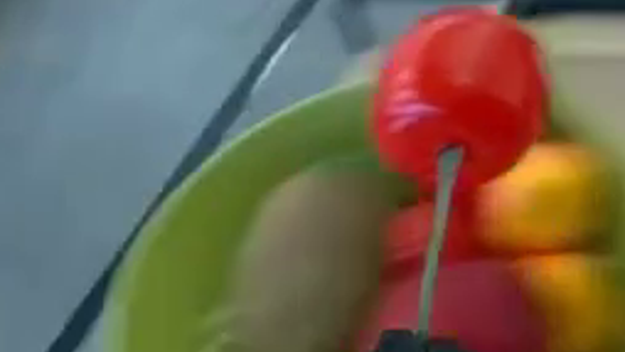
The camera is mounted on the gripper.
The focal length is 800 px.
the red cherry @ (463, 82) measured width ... 2.4 cm
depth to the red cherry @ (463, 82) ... 10.9 cm
